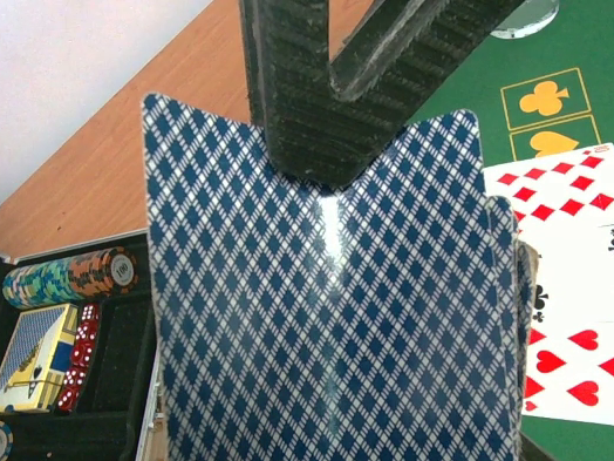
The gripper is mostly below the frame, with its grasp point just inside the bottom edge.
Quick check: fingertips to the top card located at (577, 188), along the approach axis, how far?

22.1 cm

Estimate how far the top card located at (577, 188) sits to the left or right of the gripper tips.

14.0 cm to the right

